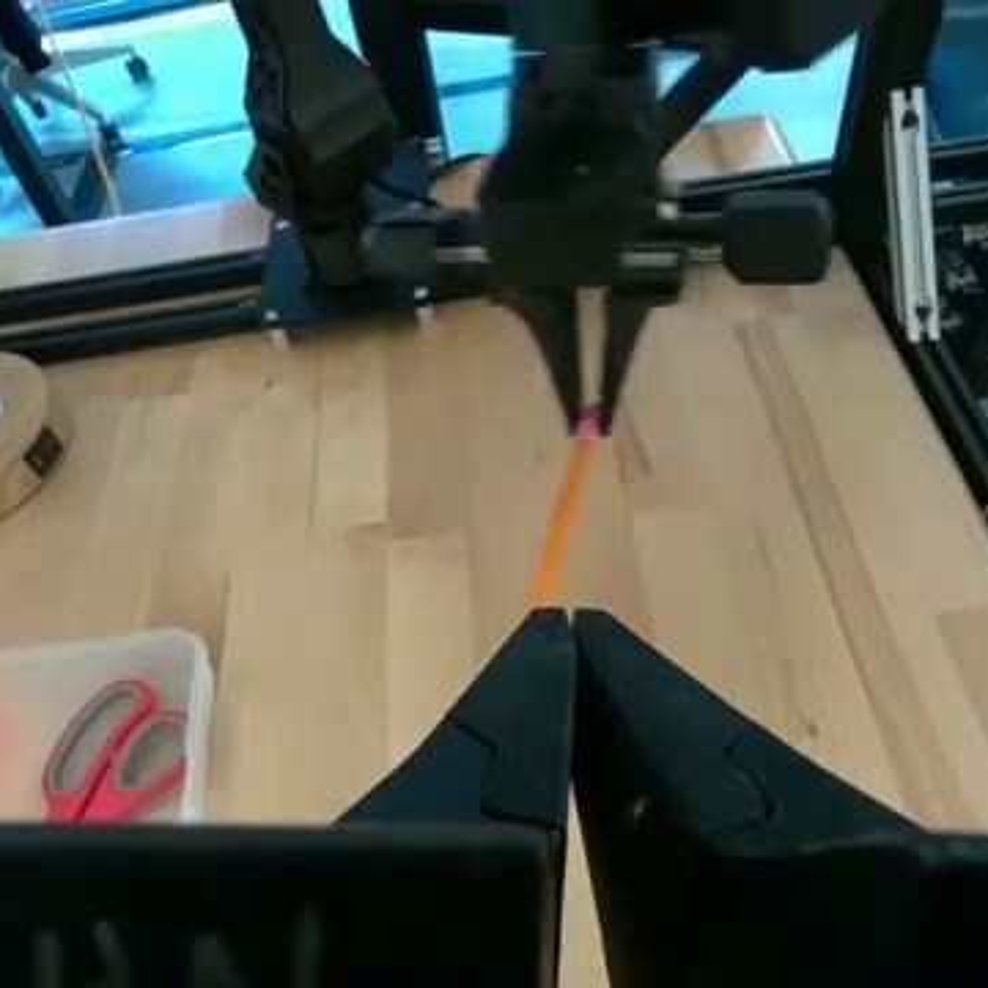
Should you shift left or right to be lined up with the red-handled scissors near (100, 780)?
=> left
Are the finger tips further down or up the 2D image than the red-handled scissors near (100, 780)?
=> up
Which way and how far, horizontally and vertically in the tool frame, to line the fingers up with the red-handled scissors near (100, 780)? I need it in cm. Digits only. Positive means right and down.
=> [-20.5, 22.6]
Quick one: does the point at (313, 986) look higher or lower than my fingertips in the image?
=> lower
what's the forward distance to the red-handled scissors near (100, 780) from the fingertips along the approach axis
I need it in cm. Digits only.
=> 27.0
